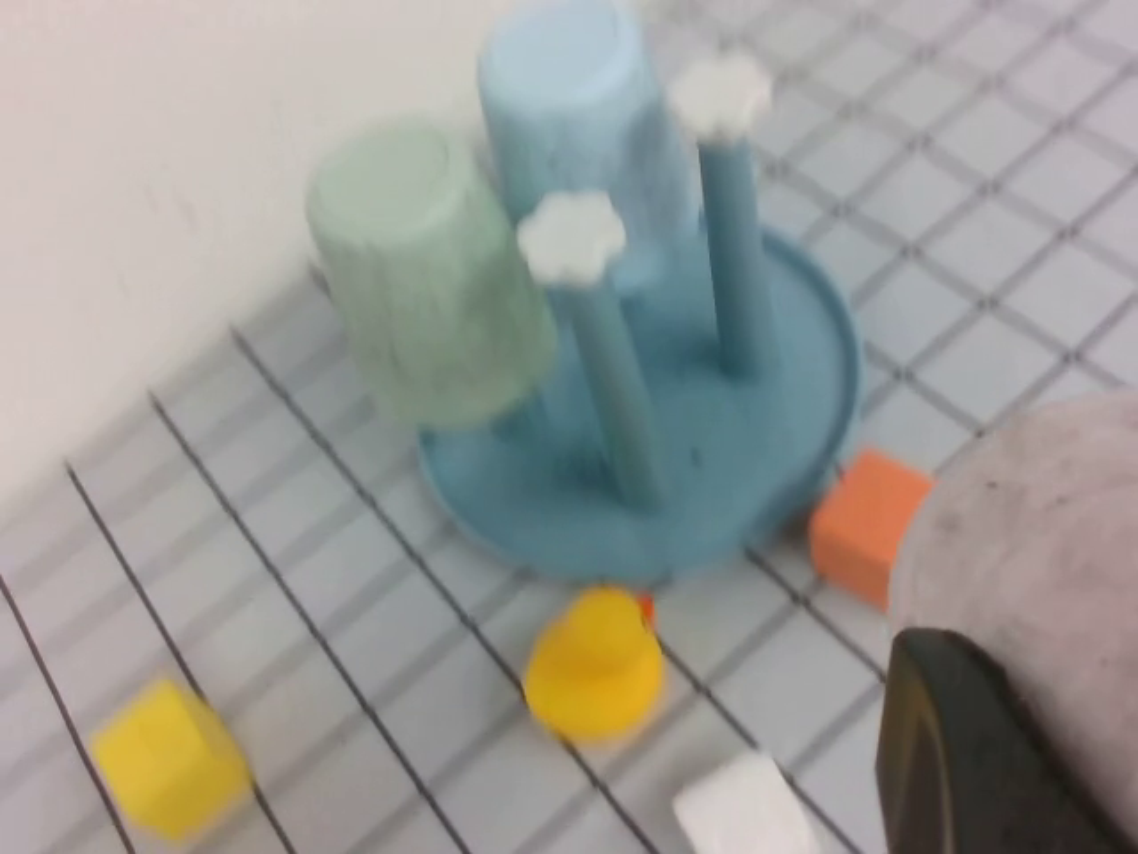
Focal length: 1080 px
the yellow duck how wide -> Roughly 50 millimetres.
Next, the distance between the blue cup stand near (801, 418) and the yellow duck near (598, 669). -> ~139 millimetres
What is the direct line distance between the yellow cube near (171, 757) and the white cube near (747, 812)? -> 201 millimetres
